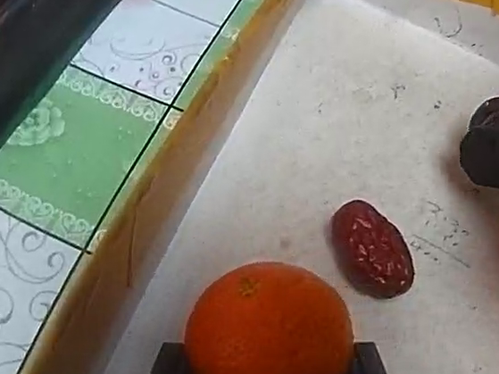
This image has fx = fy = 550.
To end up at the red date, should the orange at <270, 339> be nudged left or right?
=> right
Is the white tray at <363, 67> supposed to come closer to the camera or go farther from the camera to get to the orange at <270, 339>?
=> closer
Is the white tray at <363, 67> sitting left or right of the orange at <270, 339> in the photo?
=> right
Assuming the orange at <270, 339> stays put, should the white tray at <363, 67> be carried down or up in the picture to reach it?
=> down
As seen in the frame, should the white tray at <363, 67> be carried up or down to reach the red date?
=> down
